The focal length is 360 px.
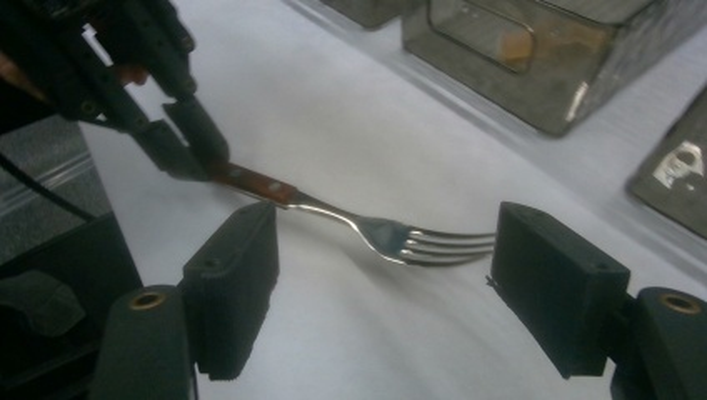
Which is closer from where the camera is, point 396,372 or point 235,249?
point 235,249

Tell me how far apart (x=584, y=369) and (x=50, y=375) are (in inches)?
11.91

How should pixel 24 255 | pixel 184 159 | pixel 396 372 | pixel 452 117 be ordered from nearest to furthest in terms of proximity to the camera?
pixel 396 372, pixel 184 159, pixel 452 117, pixel 24 255

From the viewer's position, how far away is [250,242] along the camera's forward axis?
0.078 meters

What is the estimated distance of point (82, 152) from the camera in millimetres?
1210

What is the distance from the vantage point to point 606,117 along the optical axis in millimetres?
237

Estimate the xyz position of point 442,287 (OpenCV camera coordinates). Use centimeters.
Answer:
(4.5, 4.4, 18.3)

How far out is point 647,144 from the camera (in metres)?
0.222

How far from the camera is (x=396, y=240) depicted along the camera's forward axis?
191 mm

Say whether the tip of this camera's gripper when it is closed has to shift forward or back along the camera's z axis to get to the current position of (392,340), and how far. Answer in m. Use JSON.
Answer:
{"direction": "forward", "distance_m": 0.058}

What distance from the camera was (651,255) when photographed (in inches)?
7.15

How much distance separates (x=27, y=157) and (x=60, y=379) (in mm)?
1380

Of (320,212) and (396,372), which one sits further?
(320,212)

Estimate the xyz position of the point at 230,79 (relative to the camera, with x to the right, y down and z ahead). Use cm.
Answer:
(-10.1, -10.1, 30.0)

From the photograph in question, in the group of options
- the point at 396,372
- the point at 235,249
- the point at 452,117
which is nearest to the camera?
the point at 235,249

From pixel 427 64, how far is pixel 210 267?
265 mm

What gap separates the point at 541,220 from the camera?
8.7cm

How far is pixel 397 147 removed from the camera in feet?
0.788

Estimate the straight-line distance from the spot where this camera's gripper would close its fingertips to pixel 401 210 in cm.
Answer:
10.1

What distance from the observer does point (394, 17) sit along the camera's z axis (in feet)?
1.072

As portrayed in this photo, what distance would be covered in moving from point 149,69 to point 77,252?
0.865 feet

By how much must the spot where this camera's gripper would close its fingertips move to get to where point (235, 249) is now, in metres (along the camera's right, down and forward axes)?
(-0.033, 0.004, -0.038)

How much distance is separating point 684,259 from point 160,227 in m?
0.286

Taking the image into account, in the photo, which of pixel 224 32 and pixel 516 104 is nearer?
pixel 516 104

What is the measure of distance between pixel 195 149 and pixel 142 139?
36 millimetres

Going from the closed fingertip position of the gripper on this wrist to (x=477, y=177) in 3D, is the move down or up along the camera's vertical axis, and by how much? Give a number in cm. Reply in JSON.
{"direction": "up", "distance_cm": 2.0}

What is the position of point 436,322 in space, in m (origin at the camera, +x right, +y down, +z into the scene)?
(0.040, 0.059, 0.174)
